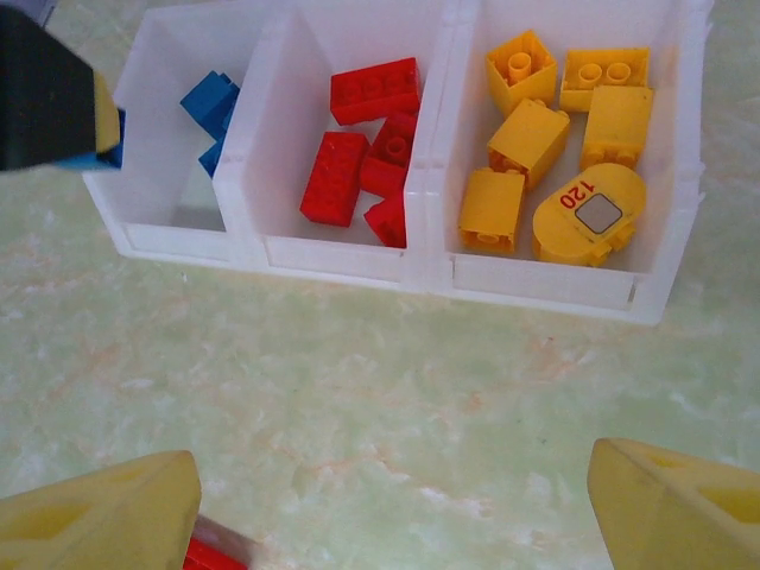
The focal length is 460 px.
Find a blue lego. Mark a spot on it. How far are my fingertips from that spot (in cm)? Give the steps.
Where the fingertips would meet: pixel (392, 466), depth ≈ 9.3 cm
Blue lego: pixel (211, 97), depth ≈ 36.1 cm
Ahead = object depth - fingertip depth = 36.1 - 9.3 = 26.8 cm
Right of the fingertips ≈ -13.6 cm
Down from the fingertips ≈ -18.4 cm
Distance = √(ahead² + right² + down²) = √(26.8² + (-13.6)² + (-18.4)²) = 35.2 cm
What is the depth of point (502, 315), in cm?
28.3
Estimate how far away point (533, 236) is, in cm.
26.3
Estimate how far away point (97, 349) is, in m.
0.369
